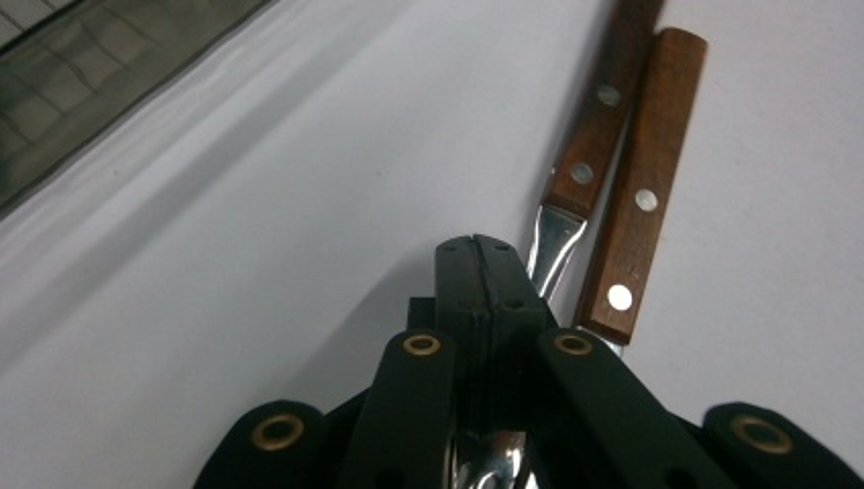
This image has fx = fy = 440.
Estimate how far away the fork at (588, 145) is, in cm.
12.6
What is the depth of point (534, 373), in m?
0.072
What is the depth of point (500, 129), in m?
0.130
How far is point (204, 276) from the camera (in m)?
0.112
